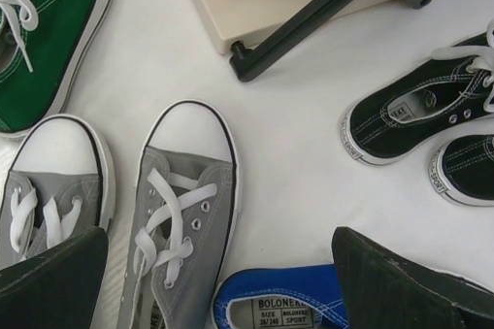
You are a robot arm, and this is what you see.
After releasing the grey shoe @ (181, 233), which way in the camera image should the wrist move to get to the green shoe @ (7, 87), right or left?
left
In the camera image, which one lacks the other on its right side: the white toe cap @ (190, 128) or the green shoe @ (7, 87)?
the white toe cap
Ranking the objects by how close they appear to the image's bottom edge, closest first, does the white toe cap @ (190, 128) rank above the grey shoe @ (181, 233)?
no
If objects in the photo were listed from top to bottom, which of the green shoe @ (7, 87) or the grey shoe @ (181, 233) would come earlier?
the green shoe
